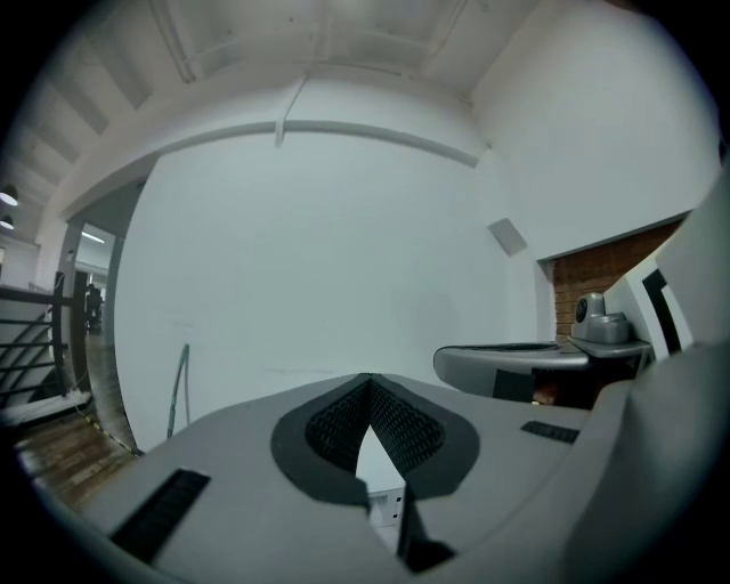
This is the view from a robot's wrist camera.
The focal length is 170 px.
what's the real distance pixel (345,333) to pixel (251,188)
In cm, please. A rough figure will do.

The distance of pixel (345,333) from pixel (251,188) is about 81 cm.

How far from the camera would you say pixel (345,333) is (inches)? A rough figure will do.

The camera is separated from pixel (345,333) by 26 in.

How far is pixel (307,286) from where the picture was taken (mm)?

Pixel (307,286) sits 661 mm from the camera.

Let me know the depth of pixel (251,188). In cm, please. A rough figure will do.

The range from the camera to pixel (251,188) is 66 cm.

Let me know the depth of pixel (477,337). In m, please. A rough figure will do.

Pixel (477,337) lies at roughly 0.76 m from the camera.

